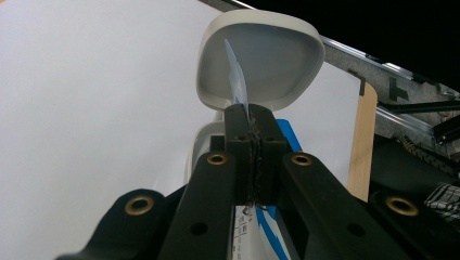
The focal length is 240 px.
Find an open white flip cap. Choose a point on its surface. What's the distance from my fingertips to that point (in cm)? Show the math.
Where the fingertips would meet: pixel (251, 134), depth ≈ 11.2 cm
Open white flip cap: pixel (260, 60), depth ≈ 14.6 cm
Ahead = object depth − fingertip depth = 14.6 − 11.2 = 3.4 cm
Right of the fingertips ≈ 0.9 cm
Down from the fingertips ≈ -4.5 cm
Total distance = √(ahead² + right² + down²) = √(3.4² + 0.9² + (-4.5)²) = 5.7 cm
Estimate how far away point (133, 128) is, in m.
0.27
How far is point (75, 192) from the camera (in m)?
0.22
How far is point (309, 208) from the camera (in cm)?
6.1
